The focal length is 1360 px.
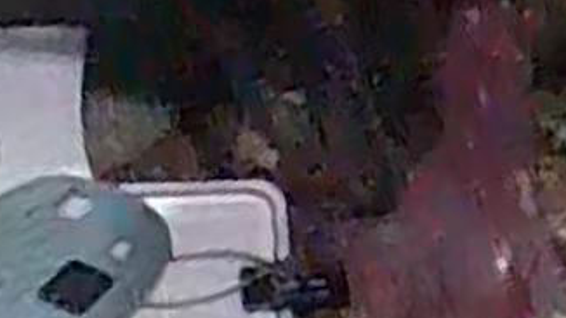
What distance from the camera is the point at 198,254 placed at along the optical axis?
3.223 ft

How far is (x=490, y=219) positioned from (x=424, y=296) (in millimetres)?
96

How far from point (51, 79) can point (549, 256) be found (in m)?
0.405

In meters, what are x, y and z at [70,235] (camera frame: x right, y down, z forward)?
(-0.151, 0.054, 0.981)

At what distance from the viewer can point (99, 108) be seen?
3.834ft

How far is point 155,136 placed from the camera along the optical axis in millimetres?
1213

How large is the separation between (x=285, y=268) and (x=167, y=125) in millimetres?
273

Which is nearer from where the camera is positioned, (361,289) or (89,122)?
(361,289)

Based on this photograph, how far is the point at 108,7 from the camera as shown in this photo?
105.2 cm

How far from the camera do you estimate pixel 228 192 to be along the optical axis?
1.045 m

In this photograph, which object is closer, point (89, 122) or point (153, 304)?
point (153, 304)

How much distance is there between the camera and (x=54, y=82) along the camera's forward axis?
1050 mm

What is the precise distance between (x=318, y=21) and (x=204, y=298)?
28.8cm

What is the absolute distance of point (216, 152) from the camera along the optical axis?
1.249 meters

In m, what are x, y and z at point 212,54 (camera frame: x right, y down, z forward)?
(-0.059, -0.088, 1.148)

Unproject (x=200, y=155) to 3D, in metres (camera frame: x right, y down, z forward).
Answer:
(-0.075, -0.003, 1.246)

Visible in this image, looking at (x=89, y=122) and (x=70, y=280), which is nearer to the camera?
(x=70, y=280)

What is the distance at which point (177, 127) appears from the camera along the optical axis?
3.979 feet

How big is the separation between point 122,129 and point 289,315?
0.318 meters

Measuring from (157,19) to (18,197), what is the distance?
0.603 ft

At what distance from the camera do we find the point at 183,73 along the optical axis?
1.158m
